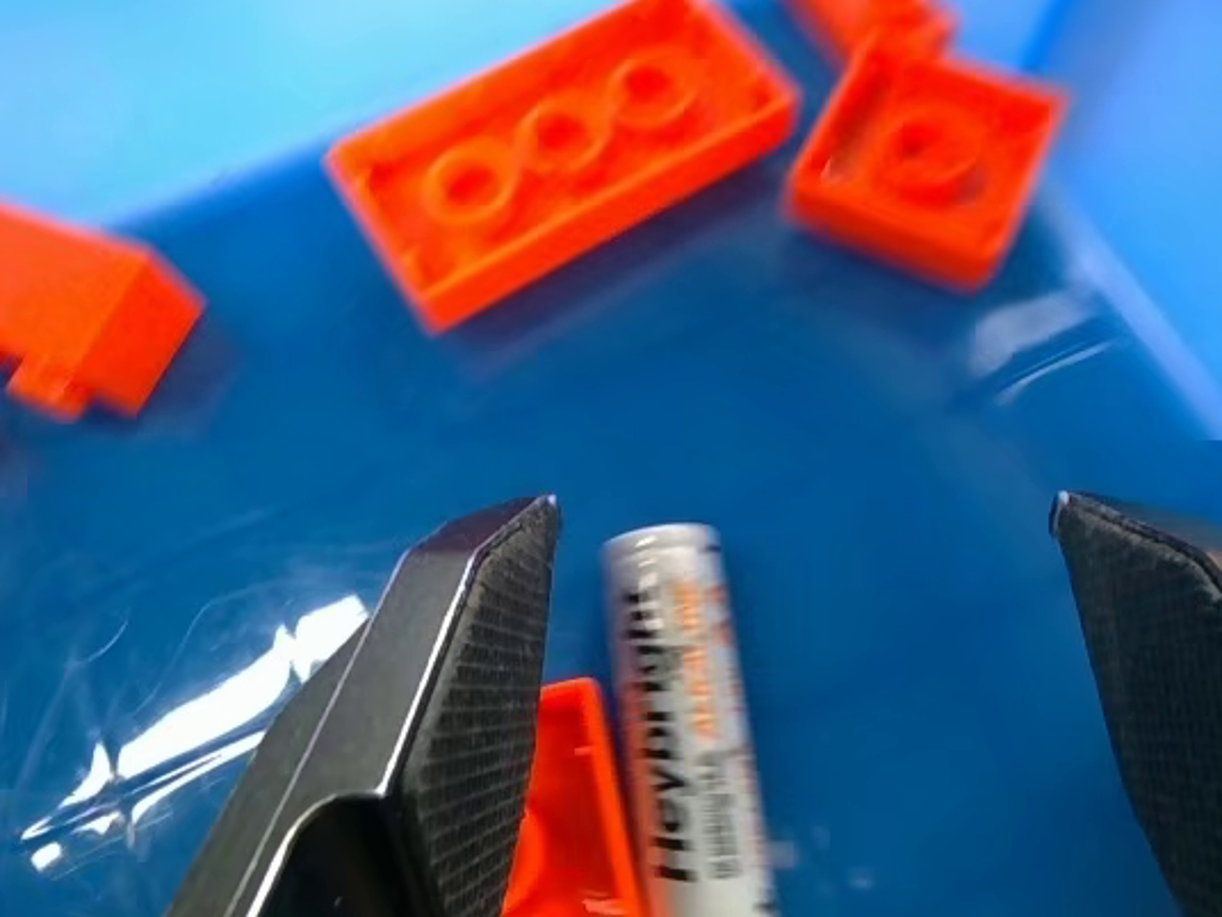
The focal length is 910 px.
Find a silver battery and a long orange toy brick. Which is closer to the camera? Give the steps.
Silver battery: pixel (675, 667), depth ≈ 11.8 cm
Long orange toy brick: pixel (489, 185), depth ≈ 14.6 cm
Compare the depths: 11.8 < 14.6
Closer: silver battery
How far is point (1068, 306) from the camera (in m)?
0.148
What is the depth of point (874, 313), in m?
0.150
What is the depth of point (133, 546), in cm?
13.9
